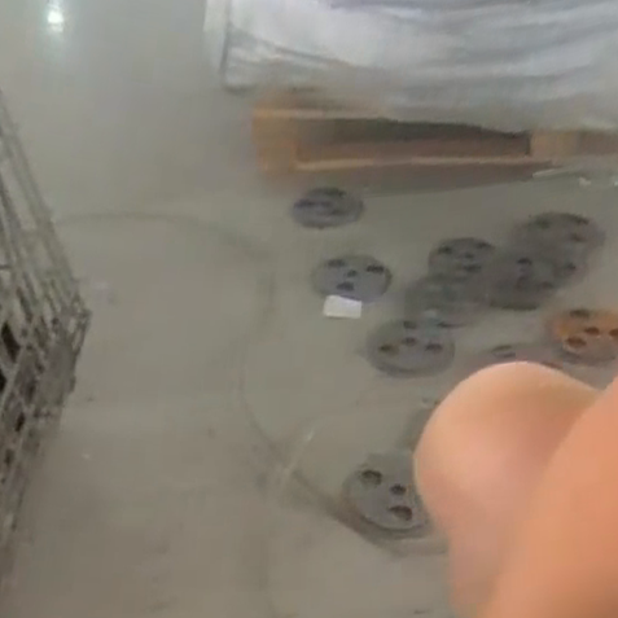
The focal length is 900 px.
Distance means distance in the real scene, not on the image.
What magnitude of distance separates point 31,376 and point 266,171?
87.1 cm

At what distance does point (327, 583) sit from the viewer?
1.00 metres

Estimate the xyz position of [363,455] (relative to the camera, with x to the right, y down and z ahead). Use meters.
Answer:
(0.067, 0.180, 1.109)

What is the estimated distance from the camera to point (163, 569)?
1009mm

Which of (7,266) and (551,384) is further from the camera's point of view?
(7,266)

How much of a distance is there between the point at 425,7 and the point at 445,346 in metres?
0.46

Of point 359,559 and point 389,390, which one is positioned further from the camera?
point 389,390

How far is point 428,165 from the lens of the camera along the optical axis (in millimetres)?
1637

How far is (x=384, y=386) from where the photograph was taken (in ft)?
4.07

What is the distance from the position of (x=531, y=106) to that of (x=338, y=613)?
2.663 ft

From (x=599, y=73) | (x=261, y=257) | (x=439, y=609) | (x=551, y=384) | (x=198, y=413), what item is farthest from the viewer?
(x=261, y=257)

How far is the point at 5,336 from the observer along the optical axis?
885mm

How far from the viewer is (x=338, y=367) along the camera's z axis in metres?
1.27

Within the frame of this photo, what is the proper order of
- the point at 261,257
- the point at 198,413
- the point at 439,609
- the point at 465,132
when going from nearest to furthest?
the point at 439,609 → the point at 198,413 → the point at 261,257 → the point at 465,132

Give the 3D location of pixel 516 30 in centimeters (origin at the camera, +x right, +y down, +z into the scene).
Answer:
(28.4, -38.1, 125.0)

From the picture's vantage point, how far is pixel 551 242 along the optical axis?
1.43m

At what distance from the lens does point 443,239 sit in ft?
4.79

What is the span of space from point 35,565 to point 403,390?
0.52m

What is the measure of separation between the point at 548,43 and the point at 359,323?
1.550 feet

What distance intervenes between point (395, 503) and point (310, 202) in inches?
26.77

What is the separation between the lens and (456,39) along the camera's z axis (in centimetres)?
126.2

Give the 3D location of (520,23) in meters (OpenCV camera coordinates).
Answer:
(0.286, -0.386, 1.239)

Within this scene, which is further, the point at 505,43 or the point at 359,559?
the point at 505,43
